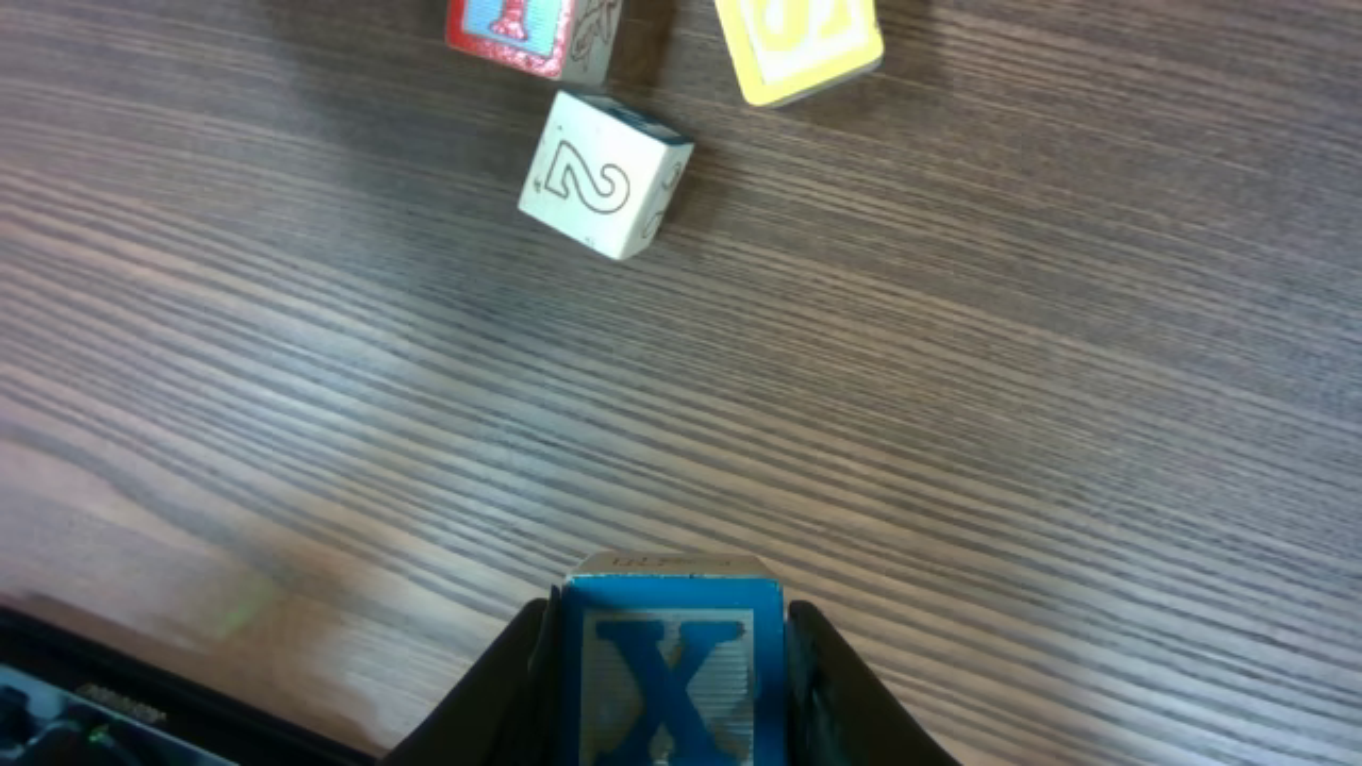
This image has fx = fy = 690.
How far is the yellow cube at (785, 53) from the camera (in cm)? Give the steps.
Actual size ≈ 3.1 cm
Opposite edges: (731, 53), (882, 53)
Apparent size = 882 - 731 = 151 px
Depth = focal length · actual size / apparent size = 690 · 3.1 / 151 = 14.2 cm
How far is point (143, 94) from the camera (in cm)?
21.8
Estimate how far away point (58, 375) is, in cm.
27.4
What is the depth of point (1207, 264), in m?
0.163
